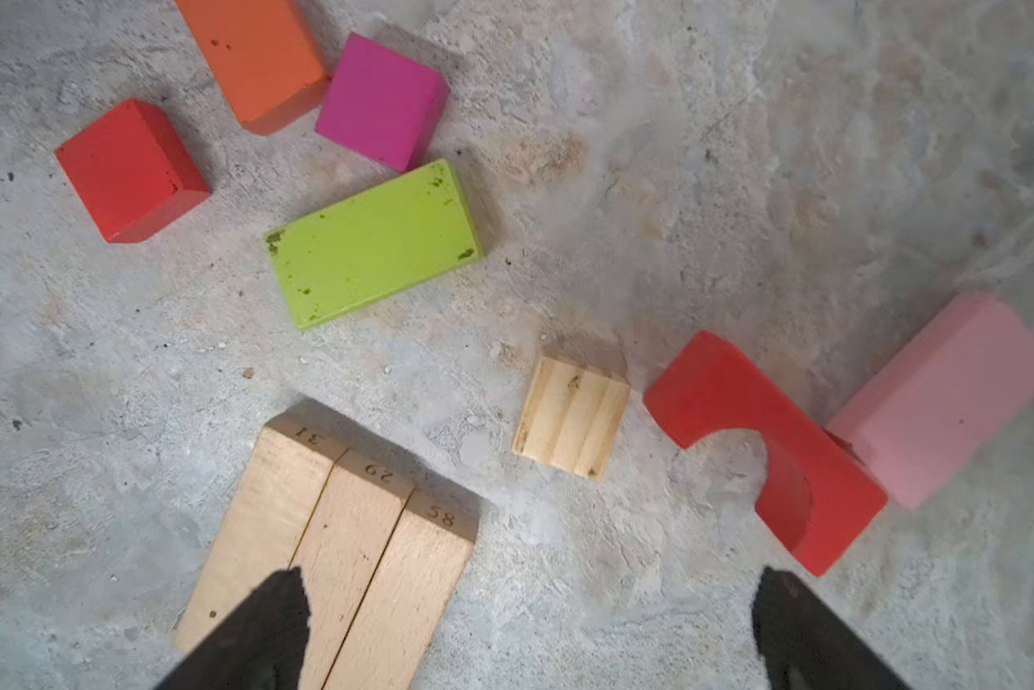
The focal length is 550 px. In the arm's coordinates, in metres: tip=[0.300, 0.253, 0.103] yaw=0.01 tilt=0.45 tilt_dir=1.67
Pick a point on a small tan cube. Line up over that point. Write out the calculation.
Small tan cube: at (572, 417)
Going straight down, the gripper lands at: (531, 462)
Gap right in the image ≈ 0.012 m
Gap up in the image ≈ 0.013 m
Image right, in the arm's axes = (cos(yaw), sin(yaw)) = (cos(0.01), sin(0.01)) = (1.000, 0.010)
Image up, in the arm's axes = (-sin(yaw), cos(yaw)) = (-0.010, 1.000)
Move = gap right × image right + gap up × image up = 0.012 × (1.000, 0.010) + 0.013 × (-0.010, 1.000) = (0.012, 0.013) m
Goal = tip + move = (0.300, 0.253) + (0.012, 0.013) = (0.312, 0.266) m
Distance to move = √(0.012² + 0.013²) = 0.018 m
Lined up before moving (within 0.02 m)? 0.018 < 0.02, so yes
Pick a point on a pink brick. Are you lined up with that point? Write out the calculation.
Pink brick: at (942, 393)
Going straight down, the gripper lands at: (531, 462)
Gap right in the image ≈ 0.123 m
Gap up in the image ≈ 0.021 m
Image right, in the arm's axes = (cos(yaw), sin(yaw)) = (cos(0.01), sin(0.01)) = (1.000, 0.010)
Image up, in the arm's axes = (-sin(yaw), cos(yaw)) = (-0.010, 1.000)
Move = gap right × image right + gap up × image up = 0.123 × (1.000, 0.010) + 0.021 × (-0.010, 1.000) = (0.123, 0.022) m
Goal = tip + move = (0.300, 0.253) + (0.123, 0.022) = (0.423, 0.275) m
Distance to move = √(0.123² + 0.022²) = 0.125 m
Lined up (within 0.02 m)? 0.125 ≥ 0.02, so no
